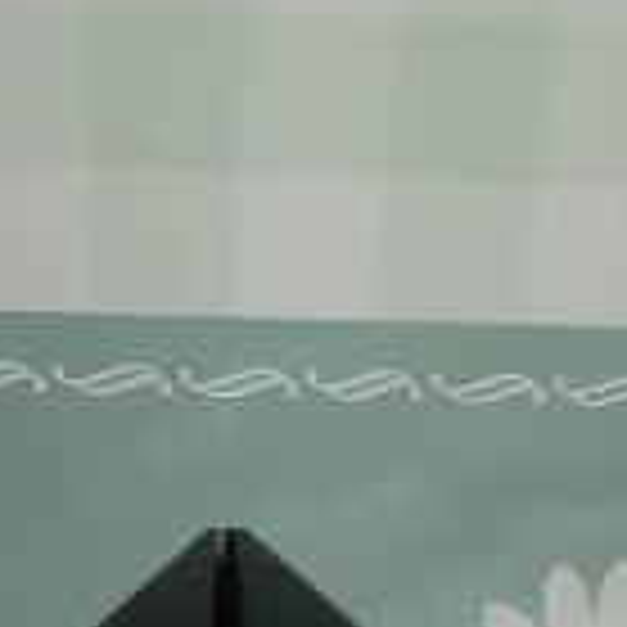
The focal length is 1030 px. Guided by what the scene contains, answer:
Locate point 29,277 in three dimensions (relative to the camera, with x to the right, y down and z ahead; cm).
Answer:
(-8.0, -1.0, 28.7)

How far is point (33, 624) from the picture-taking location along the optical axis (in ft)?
1.026

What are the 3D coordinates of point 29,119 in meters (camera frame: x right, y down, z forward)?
(-0.077, -0.053, 0.277)

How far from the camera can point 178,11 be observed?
0.277 metres

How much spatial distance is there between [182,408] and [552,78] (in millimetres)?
139

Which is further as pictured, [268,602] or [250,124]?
[250,124]

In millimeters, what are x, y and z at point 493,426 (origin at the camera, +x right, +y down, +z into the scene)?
(55, 35, 320)

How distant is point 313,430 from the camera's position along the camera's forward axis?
31.2cm

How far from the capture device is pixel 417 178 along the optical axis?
29.9cm

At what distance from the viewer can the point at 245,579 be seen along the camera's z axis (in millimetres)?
165

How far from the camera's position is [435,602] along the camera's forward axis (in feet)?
1.092

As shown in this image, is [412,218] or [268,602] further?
[412,218]

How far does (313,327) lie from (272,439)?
0.121 feet

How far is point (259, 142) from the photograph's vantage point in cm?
28.9

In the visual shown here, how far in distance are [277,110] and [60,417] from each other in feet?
0.354

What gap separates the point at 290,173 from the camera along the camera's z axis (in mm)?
292

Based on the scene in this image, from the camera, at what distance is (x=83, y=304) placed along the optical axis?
0.956ft

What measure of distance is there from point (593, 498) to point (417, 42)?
15.0 centimetres

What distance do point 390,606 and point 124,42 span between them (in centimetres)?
19.0

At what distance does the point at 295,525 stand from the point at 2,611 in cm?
9.5

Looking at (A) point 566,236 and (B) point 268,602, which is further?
(A) point 566,236
